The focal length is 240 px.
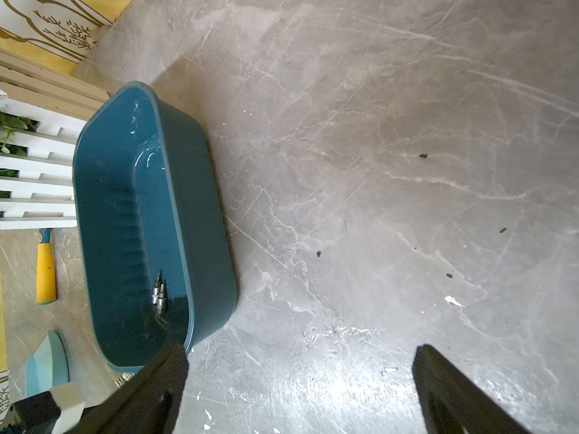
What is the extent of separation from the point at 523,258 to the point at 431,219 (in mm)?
54

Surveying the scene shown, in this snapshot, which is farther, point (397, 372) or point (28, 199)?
point (28, 199)

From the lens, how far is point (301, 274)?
219 mm

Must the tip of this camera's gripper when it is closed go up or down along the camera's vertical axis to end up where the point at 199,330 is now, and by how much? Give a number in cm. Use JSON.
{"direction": "down", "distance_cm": 3.3}

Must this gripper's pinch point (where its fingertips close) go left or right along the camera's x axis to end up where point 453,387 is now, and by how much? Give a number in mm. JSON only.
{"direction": "right", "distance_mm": 46}

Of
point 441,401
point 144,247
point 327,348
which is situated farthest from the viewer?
point 144,247

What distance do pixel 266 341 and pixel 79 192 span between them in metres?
0.263

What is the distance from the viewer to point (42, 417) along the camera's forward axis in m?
0.226

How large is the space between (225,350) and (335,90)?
26.2 centimetres

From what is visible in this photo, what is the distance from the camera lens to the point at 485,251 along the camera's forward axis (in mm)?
155

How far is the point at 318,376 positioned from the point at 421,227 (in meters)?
0.145

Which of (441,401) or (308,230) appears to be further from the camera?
(308,230)

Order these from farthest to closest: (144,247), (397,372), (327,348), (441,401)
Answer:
(144,247)
(327,348)
(397,372)
(441,401)

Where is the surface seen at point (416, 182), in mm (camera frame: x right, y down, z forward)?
(92, -23, 175)

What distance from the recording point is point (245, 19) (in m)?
0.253

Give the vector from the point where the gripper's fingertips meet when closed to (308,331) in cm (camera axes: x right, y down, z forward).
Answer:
(1.5, 4.4, 12.1)

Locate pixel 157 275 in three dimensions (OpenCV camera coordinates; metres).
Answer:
(-0.166, 0.068, 0.311)

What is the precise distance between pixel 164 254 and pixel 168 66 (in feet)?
0.726

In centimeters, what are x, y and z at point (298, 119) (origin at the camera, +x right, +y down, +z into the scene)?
(0.9, -8.3, 22.2)

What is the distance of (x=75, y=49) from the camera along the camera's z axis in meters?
0.437

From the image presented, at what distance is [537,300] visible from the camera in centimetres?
14.3

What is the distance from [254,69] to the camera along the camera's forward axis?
0.246 m

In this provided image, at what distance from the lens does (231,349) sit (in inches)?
10.20

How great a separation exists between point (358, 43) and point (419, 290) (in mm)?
186

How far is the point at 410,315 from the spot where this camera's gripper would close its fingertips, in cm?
11.9

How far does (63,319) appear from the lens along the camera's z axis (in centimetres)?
45.2

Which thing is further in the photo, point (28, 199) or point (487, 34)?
point (28, 199)
